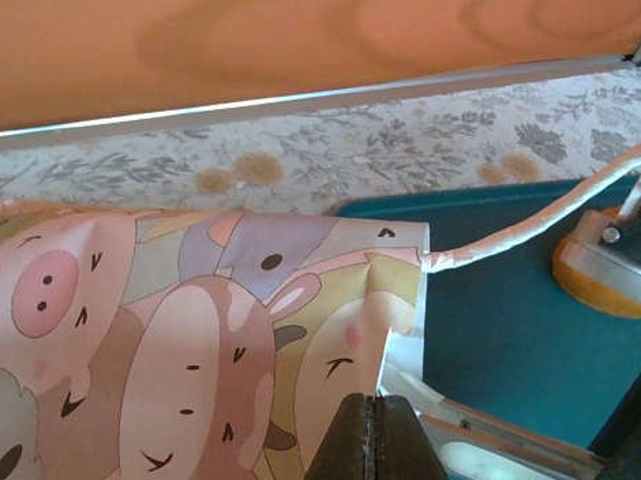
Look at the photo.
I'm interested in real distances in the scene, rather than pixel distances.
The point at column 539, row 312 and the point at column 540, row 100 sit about 12.3 in from each other.
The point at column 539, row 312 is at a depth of 15.8 in.
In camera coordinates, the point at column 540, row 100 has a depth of 23.7 in.
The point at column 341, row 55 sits 21.1 in from the camera.
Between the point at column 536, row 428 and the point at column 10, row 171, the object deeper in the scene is the point at column 10, row 171.
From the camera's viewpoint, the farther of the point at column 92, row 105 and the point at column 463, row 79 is the point at column 463, row 79.
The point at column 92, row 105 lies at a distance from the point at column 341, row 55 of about 9.4 in.
